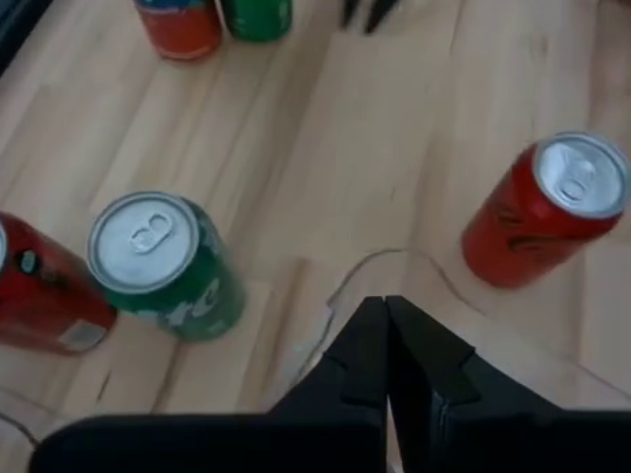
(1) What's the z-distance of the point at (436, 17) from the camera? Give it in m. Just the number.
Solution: 0.436
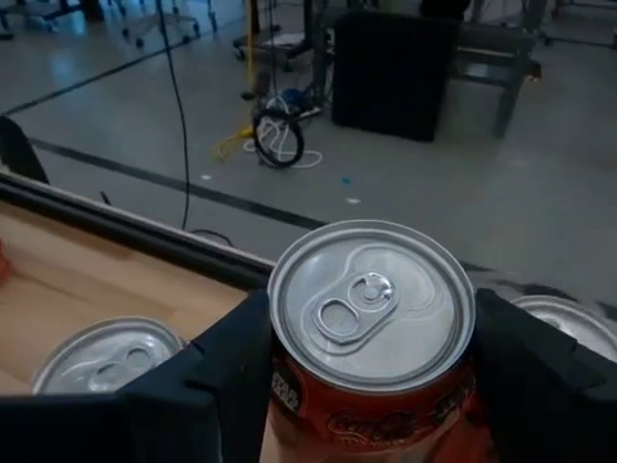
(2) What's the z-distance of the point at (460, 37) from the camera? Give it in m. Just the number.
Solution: 2.206
